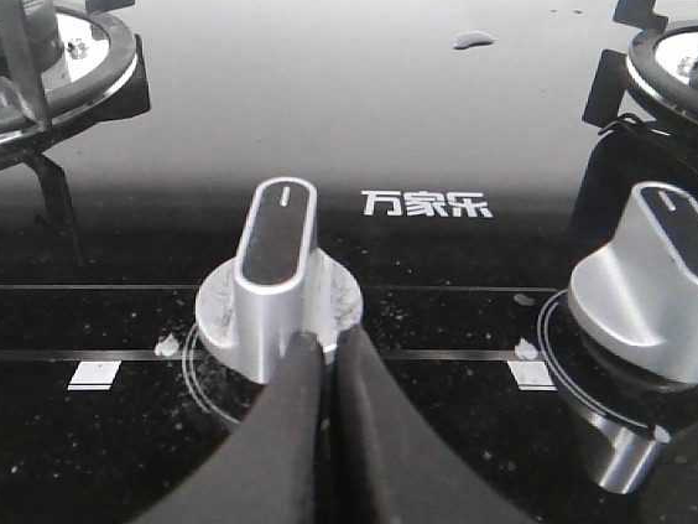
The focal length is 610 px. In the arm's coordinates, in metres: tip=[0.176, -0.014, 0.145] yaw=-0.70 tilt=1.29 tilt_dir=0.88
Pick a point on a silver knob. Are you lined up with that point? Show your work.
Silver knob: pixel (276, 283)
Where the gripper would land if lowered vertically: (324, 484)
Gap right in the picture ≈ -0.012 m
Gap up in the picture ≈ 0.020 m
Picture right, in the arm's axes = (cos(yaw), sin(yaw)) = (cos(-0.70), sin(-0.70)) = (0.765, -0.644)
Picture up, in the arm's axes = (-sin(yaw), cos(yaw)) = (0.644, 0.765)
Move = gap right × picture right + gap up × picture up = -0.012 × (0.765, -0.644) + 0.020 × (0.644, 0.765) = (0.004, 0.023) m
Target = tip + move = (0.176, -0.014) + (0.004, 0.023) = (0.180, 0.009) m
Distance to move = √(0.004² + 0.023²) = 0.023 m
Lined up (within 0.02 m)? 0.023 ≥ 0.02, so no
